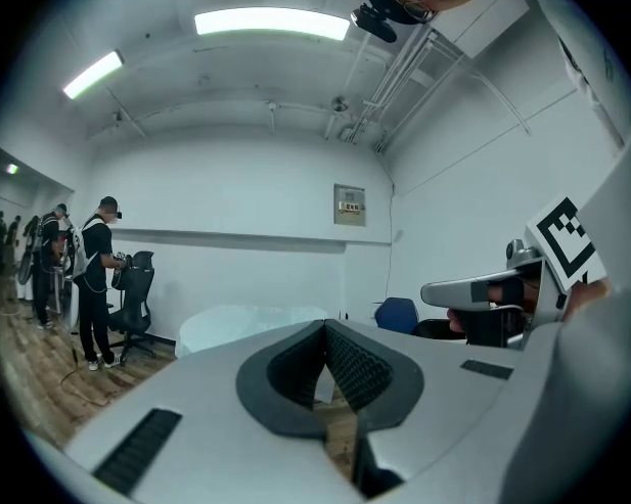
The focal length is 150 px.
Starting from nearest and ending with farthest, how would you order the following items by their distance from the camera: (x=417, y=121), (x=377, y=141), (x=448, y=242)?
(x=448, y=242)
(x=417, y=121)
(x=377, y=141)

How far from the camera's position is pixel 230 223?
1603 mm

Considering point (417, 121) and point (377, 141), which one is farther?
point (377, 141)

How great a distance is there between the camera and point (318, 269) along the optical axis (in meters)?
1.915

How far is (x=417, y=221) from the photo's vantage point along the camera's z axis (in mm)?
1628

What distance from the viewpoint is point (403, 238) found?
185.3 centimetres

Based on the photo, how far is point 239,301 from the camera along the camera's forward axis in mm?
1680

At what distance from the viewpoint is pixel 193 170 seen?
1537 mm

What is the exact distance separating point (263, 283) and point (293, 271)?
381 mm

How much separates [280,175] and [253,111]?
1011mm

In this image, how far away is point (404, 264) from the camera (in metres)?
1.796

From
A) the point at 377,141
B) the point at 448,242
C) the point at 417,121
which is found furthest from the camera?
the point at 377,141

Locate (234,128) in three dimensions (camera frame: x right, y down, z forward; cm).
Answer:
(-116.2, -174.8, 168.0)

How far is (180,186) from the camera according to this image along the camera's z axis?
1490 millimetres

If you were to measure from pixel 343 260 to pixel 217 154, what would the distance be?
85.85 inches

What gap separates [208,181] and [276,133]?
113.7 cm

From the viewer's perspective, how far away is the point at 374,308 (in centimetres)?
190.9

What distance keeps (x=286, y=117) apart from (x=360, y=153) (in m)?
1.196

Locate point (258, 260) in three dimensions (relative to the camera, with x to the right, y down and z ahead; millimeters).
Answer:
(-681, 99, 1774)

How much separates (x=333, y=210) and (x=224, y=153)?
162.8 centimetres

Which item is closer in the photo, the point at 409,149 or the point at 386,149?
the point at 409,149

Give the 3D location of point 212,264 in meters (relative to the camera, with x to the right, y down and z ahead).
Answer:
(-1.232, 0.153, 1.651)

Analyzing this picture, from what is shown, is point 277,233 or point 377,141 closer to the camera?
point 277,233
